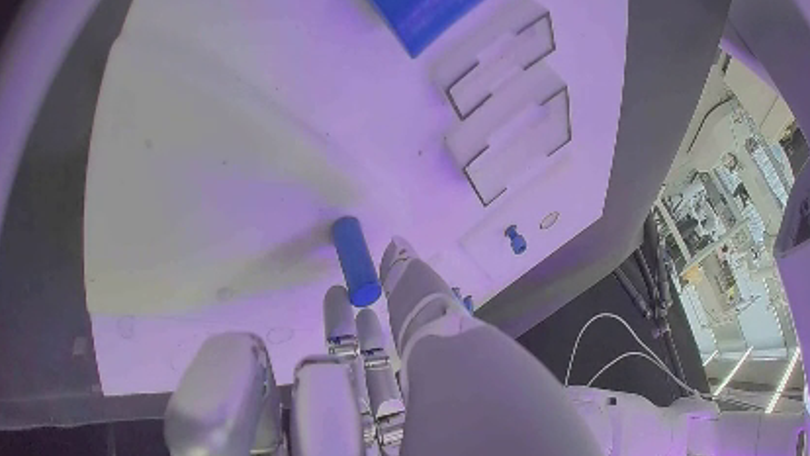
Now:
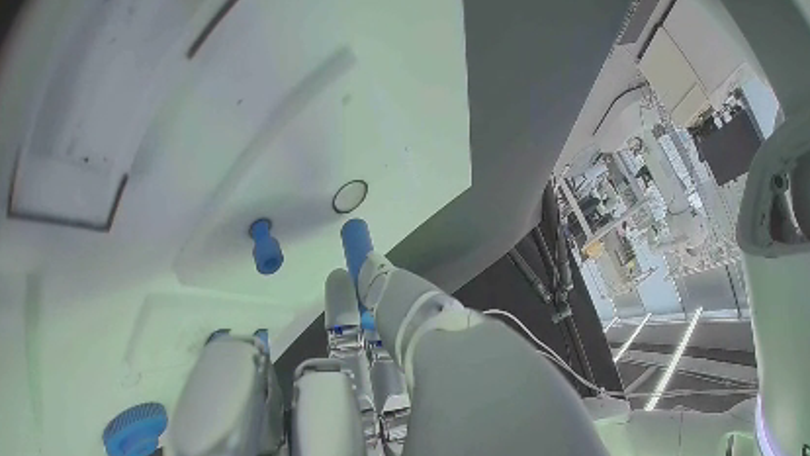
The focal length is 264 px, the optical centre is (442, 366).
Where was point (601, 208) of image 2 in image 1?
[700, 229]
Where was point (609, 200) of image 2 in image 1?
[708, 221]
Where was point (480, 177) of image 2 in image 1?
[608, 207]
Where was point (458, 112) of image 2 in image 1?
[599, 176]
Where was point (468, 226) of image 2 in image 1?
[591, 245]
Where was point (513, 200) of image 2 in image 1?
[622, 227]
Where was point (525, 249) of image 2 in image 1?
[628, 269]
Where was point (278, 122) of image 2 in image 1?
[532, 181]
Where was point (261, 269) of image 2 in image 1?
[510, 251]
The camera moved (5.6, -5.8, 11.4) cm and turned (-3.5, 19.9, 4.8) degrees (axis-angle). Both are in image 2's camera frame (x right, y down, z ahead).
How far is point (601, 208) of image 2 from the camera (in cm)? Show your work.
Same point in image 1: (700, 229)
Lens distortion: too large to triangulate
Depth ≈ 275.9 cm
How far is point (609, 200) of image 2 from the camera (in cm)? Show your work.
Same point in image 1: (708, 221)
Lens distortion: too large to triangulate
Depth ≈ 270.9 cm
